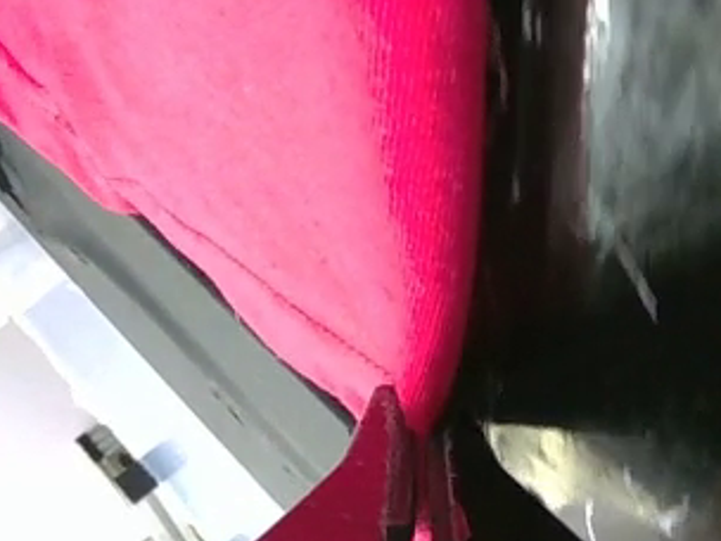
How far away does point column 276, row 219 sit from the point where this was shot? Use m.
0.150 m.
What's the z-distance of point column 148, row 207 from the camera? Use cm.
20.5 cm.
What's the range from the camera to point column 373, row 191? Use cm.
11.1 cm.
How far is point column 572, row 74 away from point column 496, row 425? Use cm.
7.3 cm.
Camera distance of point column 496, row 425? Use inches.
5.6 in.
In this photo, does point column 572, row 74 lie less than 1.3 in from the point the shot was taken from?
No.
